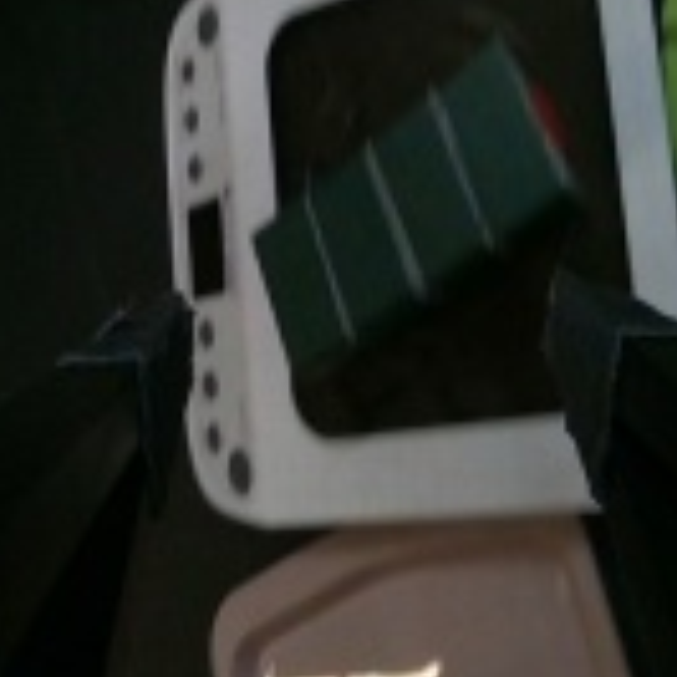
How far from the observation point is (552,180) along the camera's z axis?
0.677 ft

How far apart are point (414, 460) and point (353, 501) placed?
0.024 metres

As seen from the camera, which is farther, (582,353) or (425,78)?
(425,78)

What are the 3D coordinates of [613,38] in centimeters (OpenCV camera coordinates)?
(8.0, -6.6, 23.1)

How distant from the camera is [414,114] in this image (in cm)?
22.1

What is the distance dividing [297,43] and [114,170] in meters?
0.122

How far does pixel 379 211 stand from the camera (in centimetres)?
22.7

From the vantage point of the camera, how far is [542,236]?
0.753ft

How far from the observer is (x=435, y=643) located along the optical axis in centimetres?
28.7

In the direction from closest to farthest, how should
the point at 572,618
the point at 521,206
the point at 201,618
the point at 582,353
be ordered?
1. the point at 582,353
2. the point at 521,206
3. the point at 572,618
4. the point at 201,618

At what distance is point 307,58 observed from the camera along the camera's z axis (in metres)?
0.279

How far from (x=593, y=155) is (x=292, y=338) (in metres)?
0.097

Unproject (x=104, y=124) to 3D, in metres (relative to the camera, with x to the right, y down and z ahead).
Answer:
(-0.110, -0.075, 0.365)

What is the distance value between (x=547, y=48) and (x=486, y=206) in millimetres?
54

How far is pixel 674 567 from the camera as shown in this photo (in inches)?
4.58

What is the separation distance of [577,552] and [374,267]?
0.097 metres

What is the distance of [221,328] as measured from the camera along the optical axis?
0.303 meters

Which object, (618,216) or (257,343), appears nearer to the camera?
(618,216)

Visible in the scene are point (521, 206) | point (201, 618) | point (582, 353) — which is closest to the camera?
point (582, 353)

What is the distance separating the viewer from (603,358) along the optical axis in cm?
12.4

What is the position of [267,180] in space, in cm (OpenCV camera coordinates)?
(-2.6, -4.3, 28.5)

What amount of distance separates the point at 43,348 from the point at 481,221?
0.810 ft

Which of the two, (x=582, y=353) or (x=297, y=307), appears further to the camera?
(x=297, y=307)
